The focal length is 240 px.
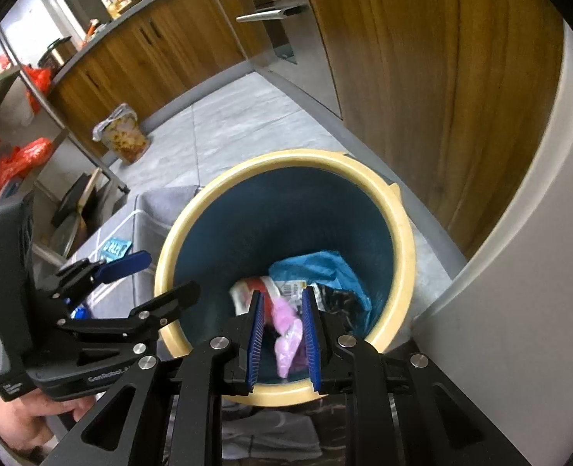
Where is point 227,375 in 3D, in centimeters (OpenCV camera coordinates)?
(-1.9, 4.5, 6.4)

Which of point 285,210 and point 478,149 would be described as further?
point 285,210

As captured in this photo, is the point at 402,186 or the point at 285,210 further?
the point at 402,186

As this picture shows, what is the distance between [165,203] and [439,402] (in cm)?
50.4

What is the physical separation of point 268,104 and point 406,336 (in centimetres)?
95.4

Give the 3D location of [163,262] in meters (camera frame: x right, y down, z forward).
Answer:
(-0.139, 0.032, 0.243)

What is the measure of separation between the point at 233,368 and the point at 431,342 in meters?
0.320

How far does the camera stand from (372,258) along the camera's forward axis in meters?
0.269

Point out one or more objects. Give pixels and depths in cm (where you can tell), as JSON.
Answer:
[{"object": "yellow-rimmed blue bin", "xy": [283, 156], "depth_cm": 26.6}, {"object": "white wall", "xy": [516, 254]}, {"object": "pink snack wrapper", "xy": [291, 333]}, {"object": "trash bin", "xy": [123, 132], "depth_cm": 96.7}, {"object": "metal rack", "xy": [51, 117]}, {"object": "red floral paper cup", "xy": [244, 290], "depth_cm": 34.4}]

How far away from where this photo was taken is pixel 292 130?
748 millimetres

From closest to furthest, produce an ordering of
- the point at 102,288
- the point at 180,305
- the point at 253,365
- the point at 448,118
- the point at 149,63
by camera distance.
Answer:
the point at 253,365
the point at 180,305
the point at 448,118
the point at 102,288
the point at 149,63

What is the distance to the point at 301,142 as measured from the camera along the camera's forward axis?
699mm

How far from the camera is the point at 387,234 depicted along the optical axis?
0.202 metres

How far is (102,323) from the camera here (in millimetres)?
98

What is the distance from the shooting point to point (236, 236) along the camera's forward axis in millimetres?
328

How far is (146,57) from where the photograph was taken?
35.50 inches

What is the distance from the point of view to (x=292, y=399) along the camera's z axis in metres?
0.138

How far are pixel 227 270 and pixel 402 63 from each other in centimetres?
36.8
